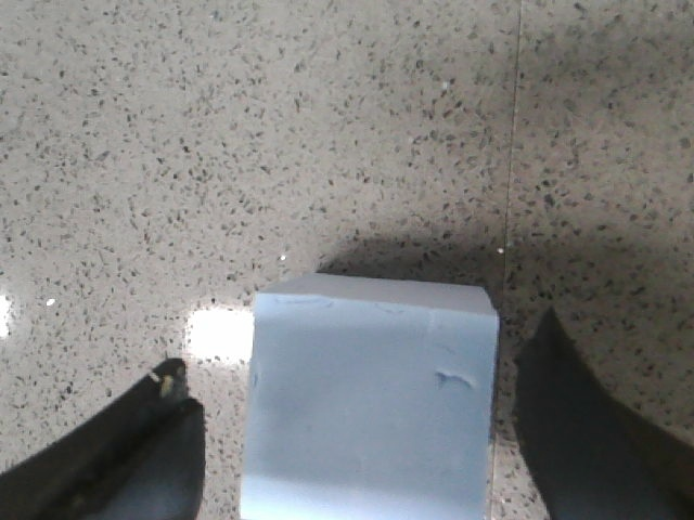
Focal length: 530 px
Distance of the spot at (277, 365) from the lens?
Close to 13.8 cm.

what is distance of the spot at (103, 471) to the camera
It's about 7.6 cm away.

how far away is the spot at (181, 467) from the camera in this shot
Roughly 10.5 cm.

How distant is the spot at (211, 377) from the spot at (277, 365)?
About 7.6 cm.

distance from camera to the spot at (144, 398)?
The depth is 9.4 cm.

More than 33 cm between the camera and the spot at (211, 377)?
No.

